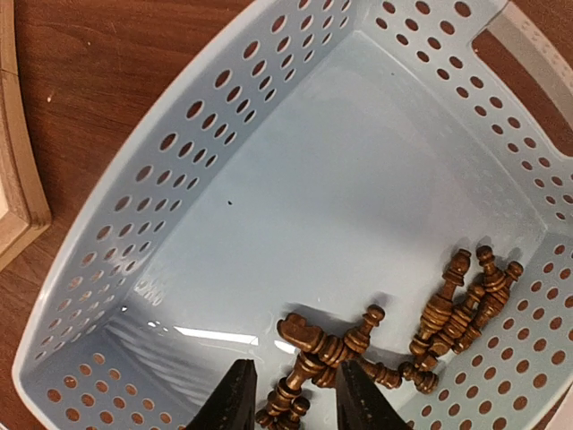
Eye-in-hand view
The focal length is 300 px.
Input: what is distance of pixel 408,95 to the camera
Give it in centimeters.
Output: around 16.2 cm
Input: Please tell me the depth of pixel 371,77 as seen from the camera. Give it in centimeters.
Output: around 16.2 cm
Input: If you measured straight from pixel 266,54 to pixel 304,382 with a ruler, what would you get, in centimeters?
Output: around 18.4 cm
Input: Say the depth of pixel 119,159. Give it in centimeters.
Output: around 8.8 cm
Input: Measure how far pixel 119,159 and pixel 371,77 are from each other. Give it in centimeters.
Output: around 14.1 cm
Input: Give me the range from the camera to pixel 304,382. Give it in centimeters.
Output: around 17.3 cm
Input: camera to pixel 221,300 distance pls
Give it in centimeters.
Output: around 17.3 cm
